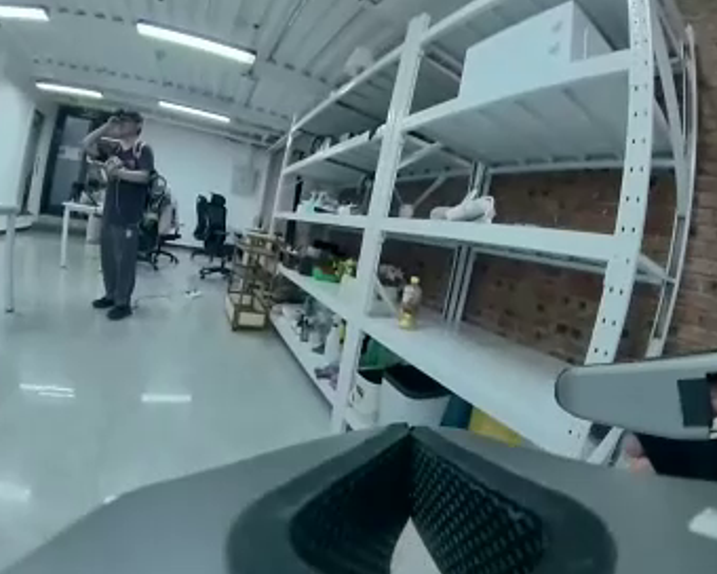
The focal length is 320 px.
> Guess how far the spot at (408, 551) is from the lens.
Its depth is about 0.84 metres.
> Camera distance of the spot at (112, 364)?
About 1.61 metres.
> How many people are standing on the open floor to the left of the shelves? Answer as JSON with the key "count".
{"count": 1}
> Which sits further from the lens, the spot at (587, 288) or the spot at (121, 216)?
I think the spot at (121, 216).
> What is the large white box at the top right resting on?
The large white box is on an upper shelf of the white metal shelving unit.
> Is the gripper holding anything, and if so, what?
The gripper doesn't appear to be holding anything.
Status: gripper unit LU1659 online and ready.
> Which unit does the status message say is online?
LU1659
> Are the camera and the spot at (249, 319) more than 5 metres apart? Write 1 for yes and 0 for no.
0
